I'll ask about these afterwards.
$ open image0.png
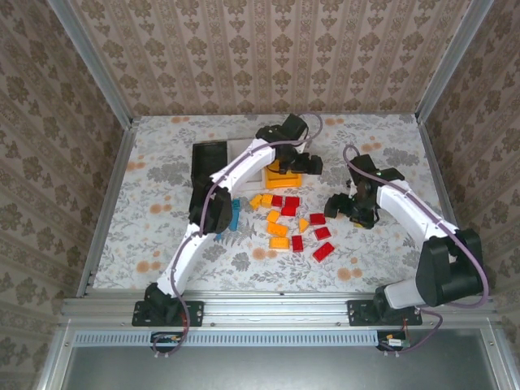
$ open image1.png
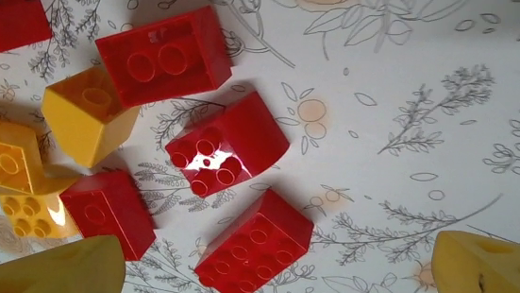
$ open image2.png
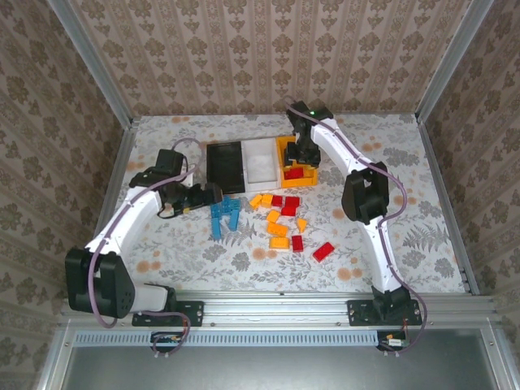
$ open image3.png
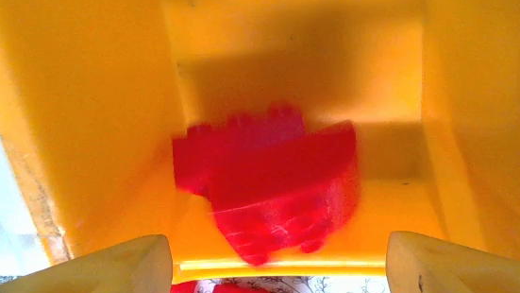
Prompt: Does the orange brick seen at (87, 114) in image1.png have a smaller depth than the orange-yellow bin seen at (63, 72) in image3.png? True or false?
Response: false

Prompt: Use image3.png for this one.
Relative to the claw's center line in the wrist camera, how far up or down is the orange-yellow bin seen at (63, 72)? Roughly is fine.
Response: up by 4 centimeters

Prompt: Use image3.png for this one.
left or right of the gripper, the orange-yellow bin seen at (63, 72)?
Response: left

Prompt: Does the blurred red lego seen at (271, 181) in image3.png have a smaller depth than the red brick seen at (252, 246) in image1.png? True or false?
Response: true

